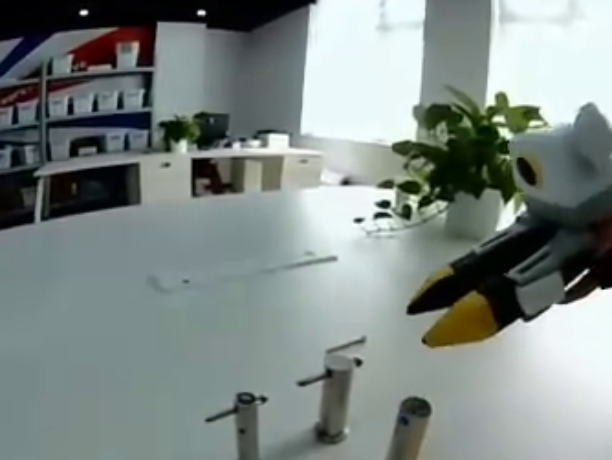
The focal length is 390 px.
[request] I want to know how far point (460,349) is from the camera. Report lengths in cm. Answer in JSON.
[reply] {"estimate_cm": 39.0}
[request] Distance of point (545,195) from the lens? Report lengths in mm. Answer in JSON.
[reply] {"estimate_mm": 229}
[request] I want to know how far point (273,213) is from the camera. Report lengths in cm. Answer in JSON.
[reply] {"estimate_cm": 95.8}
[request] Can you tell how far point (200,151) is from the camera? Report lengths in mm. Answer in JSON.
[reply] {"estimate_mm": 3428}
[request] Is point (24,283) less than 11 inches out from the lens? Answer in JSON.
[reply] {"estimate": false}
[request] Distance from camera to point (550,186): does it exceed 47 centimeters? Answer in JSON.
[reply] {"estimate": false}
